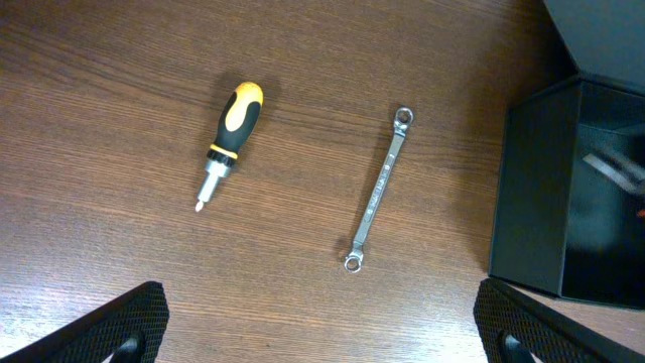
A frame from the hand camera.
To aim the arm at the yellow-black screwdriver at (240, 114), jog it 69 mm left and 3 mm up.
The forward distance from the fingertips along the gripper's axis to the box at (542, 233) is 162 mm.
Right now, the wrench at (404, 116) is 266 mm from the gripper tips.
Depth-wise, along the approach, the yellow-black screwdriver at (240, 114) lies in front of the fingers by 199 mm.
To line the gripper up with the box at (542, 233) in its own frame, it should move 190 mm right and 91 mm down.
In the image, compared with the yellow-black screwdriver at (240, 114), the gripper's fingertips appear lower.
